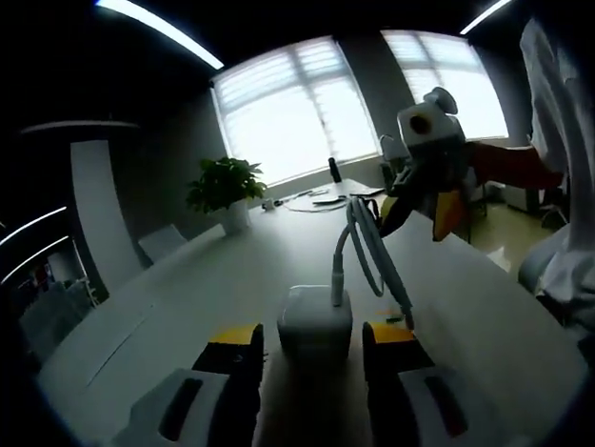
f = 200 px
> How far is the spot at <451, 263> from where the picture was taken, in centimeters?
The camera's distance to the spot at <451, 263> comes out to 18.0 centimeters.
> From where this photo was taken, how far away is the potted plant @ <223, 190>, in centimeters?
The camera is separated from the potted plant @ <223, 190> by 78.1 centimeters.
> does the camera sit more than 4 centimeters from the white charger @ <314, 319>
Yes.
